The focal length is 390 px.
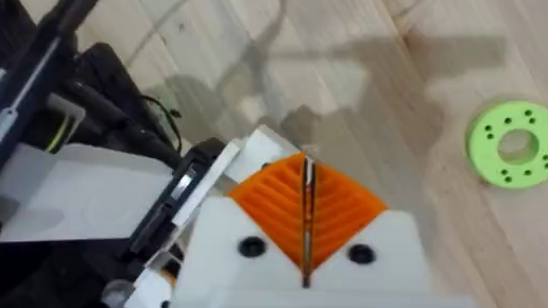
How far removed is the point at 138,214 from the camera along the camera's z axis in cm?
26.5

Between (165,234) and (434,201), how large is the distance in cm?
28.8

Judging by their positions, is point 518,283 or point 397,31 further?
point 518,283

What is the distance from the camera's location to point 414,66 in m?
0.39

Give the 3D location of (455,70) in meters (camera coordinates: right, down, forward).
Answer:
(0.185, -0.085, 0.385)

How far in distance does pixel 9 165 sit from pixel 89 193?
0.164 ft

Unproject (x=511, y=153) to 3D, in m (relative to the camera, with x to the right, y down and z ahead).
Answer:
(0.245, -0.001, 0.388)

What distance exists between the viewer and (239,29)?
0.43 m

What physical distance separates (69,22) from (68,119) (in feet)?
0.15

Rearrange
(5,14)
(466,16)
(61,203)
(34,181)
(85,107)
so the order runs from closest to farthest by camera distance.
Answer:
(34,181), (61,203), (85,107), (466,16), (5,14)

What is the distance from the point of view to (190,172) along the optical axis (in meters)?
0.26

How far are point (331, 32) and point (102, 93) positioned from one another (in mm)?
274

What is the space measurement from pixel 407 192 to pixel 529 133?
135mm

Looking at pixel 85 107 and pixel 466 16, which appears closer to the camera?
pixel 85 107

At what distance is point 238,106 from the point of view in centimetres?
44.8

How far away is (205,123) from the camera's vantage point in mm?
462

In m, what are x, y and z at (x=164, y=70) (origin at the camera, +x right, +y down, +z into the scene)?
(-0.127, -0.097, 0.459)

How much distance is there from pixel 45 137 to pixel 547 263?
47.8cm

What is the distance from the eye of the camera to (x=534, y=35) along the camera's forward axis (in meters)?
0.36

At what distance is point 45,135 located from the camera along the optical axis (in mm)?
170

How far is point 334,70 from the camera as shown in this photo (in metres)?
0.41

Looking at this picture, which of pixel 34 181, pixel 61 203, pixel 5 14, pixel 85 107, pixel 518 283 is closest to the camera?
pixel 34 181
